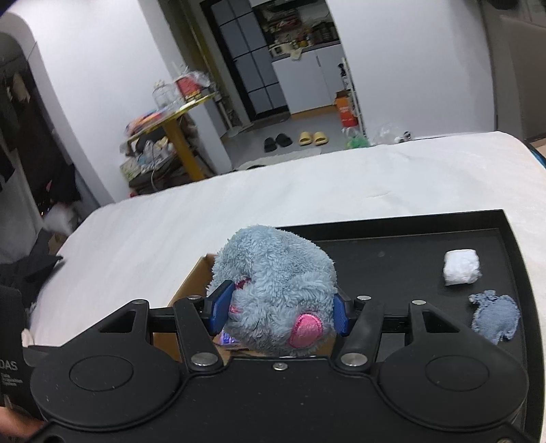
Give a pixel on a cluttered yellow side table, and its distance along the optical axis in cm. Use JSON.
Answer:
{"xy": [170, 136], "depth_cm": 116.2}

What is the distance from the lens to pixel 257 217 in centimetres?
52.1

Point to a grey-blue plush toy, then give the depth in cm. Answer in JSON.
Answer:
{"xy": [276, 283], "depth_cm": 11.6}

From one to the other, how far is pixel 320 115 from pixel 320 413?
2681 millimetres

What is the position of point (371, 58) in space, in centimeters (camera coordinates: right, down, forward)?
(49.6, -90.0, 109.0)

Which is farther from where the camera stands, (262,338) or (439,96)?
(439,96)

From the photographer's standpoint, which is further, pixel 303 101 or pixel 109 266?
pixel 303 101

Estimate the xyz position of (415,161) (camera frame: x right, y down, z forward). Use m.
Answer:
(0.294, -0.139, 0.485)

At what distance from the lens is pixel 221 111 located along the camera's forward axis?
286.6cm

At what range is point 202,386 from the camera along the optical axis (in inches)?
1.84

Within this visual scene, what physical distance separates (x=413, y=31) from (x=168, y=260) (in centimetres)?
149.7

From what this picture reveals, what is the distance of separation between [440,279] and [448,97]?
54.43 inches

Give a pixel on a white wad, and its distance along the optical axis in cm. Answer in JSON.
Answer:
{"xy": [461, 266], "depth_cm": 23.0}

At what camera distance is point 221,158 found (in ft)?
6.232

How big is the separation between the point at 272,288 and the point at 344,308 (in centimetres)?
3.5

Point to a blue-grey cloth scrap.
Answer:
(495, 317)

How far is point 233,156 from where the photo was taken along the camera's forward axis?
2.297 meters

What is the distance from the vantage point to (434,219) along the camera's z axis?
0.298 meters

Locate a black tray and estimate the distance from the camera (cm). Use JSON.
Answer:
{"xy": [403, 245], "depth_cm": 31.8}

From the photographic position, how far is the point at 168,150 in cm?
148.6

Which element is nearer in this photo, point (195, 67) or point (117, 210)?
point (117, 210)

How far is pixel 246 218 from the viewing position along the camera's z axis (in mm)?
535
